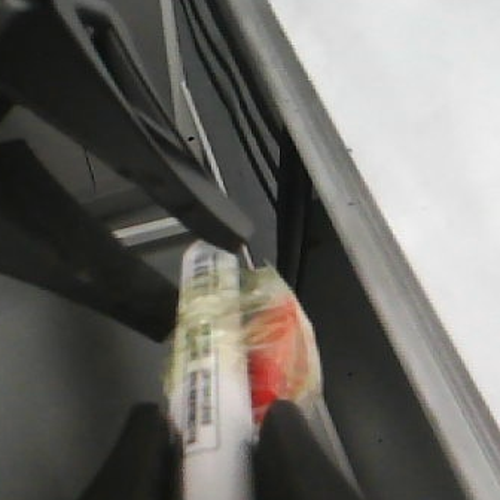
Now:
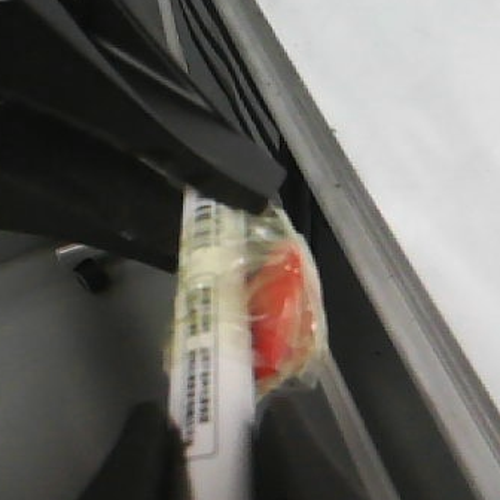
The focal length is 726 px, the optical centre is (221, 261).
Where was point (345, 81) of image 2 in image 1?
[364, 104]
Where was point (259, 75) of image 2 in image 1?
[278, 93]
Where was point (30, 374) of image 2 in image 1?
[7, 378]
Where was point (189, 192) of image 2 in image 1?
moved
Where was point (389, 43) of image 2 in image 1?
[410, 71]
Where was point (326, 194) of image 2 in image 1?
[339, 212]
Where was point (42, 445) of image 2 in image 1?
[14, 451]
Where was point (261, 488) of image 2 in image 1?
on the gripper
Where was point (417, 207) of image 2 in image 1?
[430, 230]
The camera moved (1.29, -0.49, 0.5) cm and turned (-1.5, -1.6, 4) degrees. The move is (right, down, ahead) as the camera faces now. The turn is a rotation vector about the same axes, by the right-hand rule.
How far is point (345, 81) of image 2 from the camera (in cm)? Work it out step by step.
Same point in image 1: (364, 104)
Lens distortion: small
With the camera's turn undone = (364, 104) rotated by (1.5, 1.6, -4) degrees = (374, 73)
Shift in x = 374 - 345 = 29 px
Pixels from centre = 374 - 221 = 153 px
Depth = (focal length * move right - pixels from centre * move ahead) / shift = (726 * 1.29 - 153 * 0.5) / 29 = (936.54 - 76.5) / 29 = 860.04 / 29 = 29.7 cm
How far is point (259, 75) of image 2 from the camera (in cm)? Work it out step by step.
Same point in image 1: (278, 93)
Lens distortion: small
With the camera's turn undone = (278, 93) rotated by (1.5, 1.6, -4) degrees = (286, 68)
Shift in x = 286 - 259 = 27 px
Pixels from centre = 286 - 221 = 65 px
Depth = (focal length * move right - pixels from centre * move ahead) / shift = (726 * 1.29 - 65 * 0.5) / 27 = (936.54 - 32.5) / 27 = 904.04 / 27 = 33.5 cm
